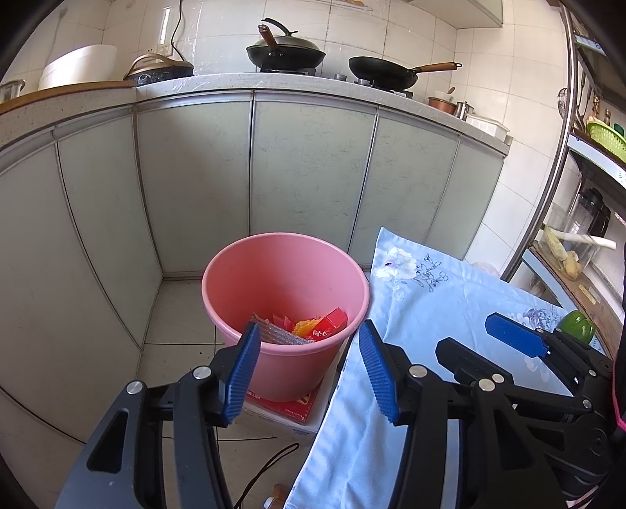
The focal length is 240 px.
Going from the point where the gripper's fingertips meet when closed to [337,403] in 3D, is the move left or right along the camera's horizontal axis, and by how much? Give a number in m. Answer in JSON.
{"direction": "right", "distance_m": 0.025}

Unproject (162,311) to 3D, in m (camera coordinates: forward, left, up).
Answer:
(0.780, 0.561, -0.176)

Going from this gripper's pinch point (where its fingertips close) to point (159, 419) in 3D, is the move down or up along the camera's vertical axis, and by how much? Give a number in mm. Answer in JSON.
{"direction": "down", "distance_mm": 21}

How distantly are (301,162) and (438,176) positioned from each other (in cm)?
57.7

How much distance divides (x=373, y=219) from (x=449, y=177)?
0.399 m

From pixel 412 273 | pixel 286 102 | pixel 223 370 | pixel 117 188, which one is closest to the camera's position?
pixel 223 370

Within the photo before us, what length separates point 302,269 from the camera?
427 millimetres

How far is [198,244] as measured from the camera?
0.826 m

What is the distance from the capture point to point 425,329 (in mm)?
291

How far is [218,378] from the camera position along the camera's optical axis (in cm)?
7.6

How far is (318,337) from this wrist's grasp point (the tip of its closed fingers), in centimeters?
23.0

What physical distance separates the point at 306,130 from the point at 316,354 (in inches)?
25.68

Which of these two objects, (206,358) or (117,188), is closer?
(117,188)

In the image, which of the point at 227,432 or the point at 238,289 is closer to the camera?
the point at 238,289

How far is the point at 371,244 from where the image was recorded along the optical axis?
101.1 cm

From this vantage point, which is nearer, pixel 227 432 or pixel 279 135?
pixel 227 432

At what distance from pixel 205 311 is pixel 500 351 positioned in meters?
0.878

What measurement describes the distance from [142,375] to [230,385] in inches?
30.63

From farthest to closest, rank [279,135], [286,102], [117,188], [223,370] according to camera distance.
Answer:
1. [279,135]
2. [286,102]
3. [117,188]
4. [223,370]

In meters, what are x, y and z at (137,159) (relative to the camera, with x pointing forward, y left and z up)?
(0.560, 0.548, 0.332)

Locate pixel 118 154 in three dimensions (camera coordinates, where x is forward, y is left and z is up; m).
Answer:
(0.447, 0.526, 0.302)

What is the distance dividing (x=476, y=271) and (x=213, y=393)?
474 mm

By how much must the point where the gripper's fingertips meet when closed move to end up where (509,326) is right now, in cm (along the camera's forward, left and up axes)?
(0.2, -15.1, -1.2)

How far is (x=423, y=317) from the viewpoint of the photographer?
0.309 m

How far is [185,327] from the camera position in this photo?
2.472ft

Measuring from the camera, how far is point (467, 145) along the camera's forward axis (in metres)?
0.770

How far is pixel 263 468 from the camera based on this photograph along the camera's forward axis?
45.4 cm
